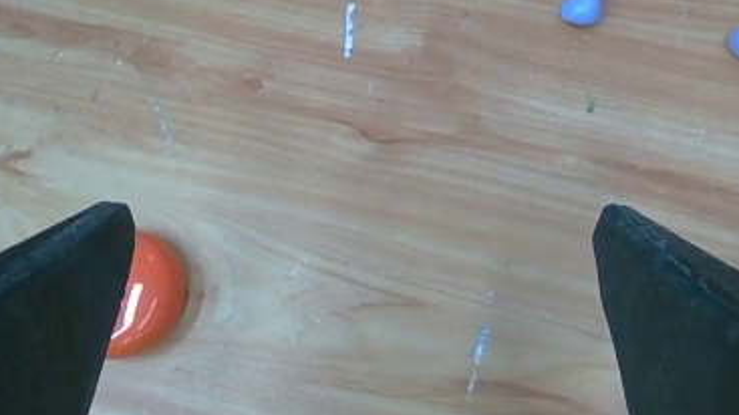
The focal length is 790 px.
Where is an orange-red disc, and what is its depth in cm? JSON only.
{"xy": [152, 309], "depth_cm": 29.1}
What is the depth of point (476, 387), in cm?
28.7
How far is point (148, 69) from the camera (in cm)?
34.7
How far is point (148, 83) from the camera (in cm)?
34.5
